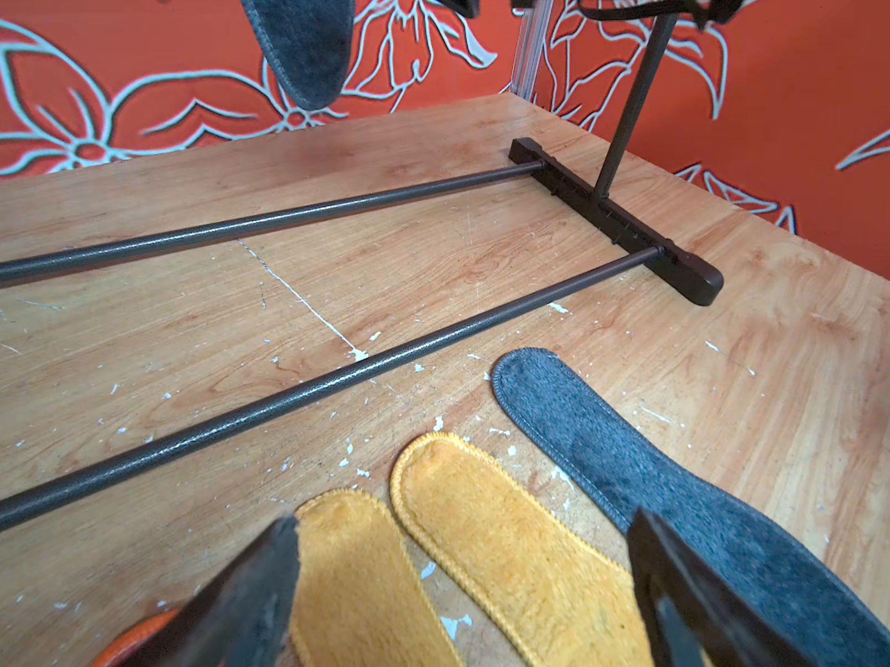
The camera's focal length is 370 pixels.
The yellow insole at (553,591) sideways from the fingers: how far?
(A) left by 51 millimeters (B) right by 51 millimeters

(B) right by 51 millimeters

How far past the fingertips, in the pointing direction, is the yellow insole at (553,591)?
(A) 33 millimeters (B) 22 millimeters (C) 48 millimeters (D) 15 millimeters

(C) 48 millimeters

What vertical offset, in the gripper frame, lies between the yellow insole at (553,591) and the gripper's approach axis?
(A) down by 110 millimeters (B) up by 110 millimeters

(A) down by 110 millimeters

